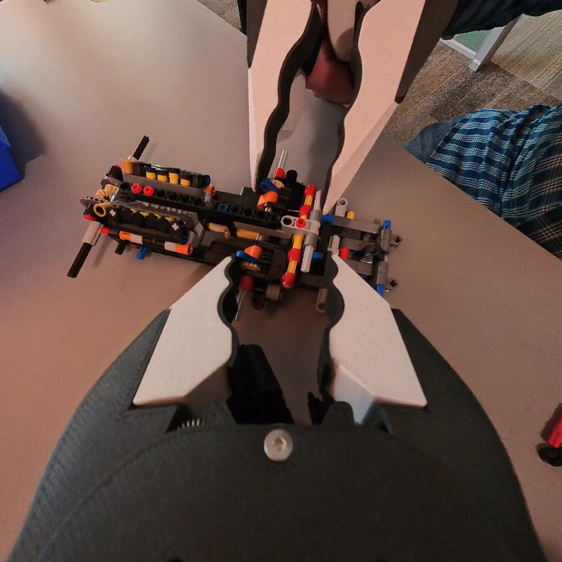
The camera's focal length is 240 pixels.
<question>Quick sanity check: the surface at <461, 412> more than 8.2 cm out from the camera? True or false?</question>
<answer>False.</answer>
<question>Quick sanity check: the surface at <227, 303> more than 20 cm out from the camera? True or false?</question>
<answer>False.</answer>
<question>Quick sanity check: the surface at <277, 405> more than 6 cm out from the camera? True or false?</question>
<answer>True.</answer>
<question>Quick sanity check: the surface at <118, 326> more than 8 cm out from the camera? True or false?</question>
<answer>True.</answer>
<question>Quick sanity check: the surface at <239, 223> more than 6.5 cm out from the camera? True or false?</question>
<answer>True.</answer>
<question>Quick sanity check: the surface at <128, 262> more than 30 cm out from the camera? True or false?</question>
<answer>False.</answer>
